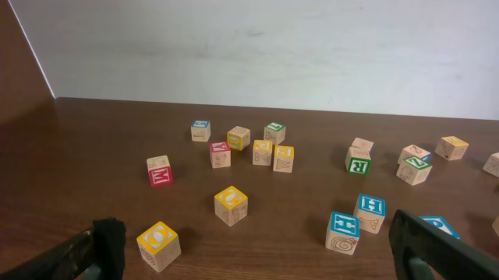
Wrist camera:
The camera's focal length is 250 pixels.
left-right and up-down from the gripper axis to the cube @ (158,242): Left by 90 mm, down by 129 mm.
the cube @ (158,242) approach-axis distance ahead of gripper: 109 mm.
